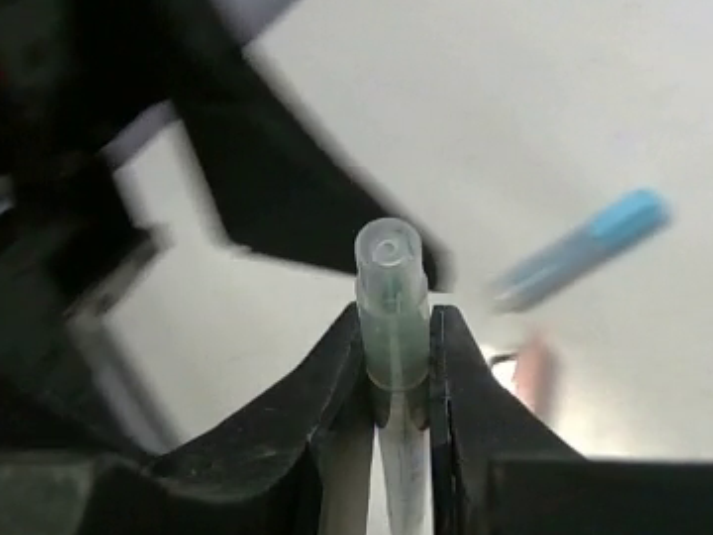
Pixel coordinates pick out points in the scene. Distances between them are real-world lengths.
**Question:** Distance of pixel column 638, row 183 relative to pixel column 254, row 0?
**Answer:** Approx. 0.453 meters

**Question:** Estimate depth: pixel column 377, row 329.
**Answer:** Approx. 0.120 meters

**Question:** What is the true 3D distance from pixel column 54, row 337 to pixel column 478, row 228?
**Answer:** Approx. 0.340 meters

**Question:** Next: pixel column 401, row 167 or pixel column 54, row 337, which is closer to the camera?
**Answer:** Pixel column 54, row 337

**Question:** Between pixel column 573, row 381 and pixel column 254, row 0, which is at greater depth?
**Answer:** Pixel column 254, row 0

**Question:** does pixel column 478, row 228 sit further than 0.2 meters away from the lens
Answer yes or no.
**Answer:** Yes

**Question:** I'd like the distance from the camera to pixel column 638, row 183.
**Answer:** Approx. 0.462 meters

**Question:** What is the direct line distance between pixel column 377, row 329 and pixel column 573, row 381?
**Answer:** Approx. 0.329 meters

